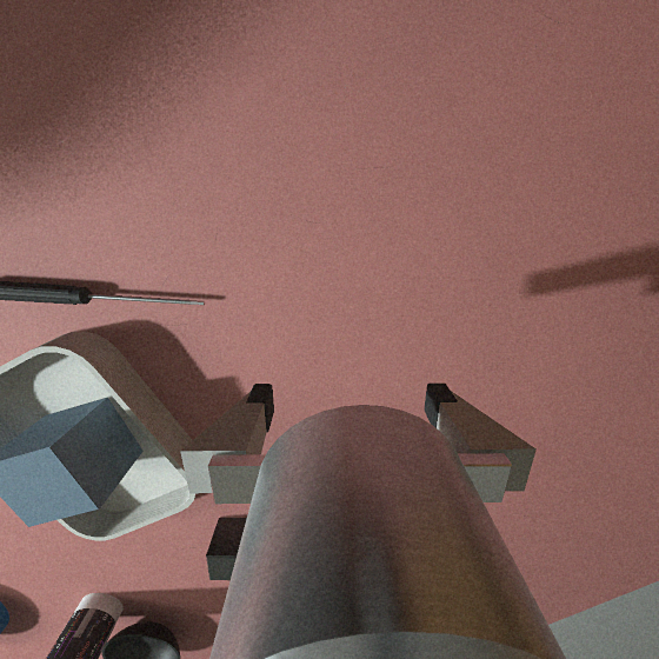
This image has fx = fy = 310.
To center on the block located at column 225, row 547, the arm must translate left.
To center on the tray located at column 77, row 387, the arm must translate left.
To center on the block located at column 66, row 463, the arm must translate left.
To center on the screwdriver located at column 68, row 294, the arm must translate left.
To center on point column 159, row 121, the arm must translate left.
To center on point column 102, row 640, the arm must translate left.
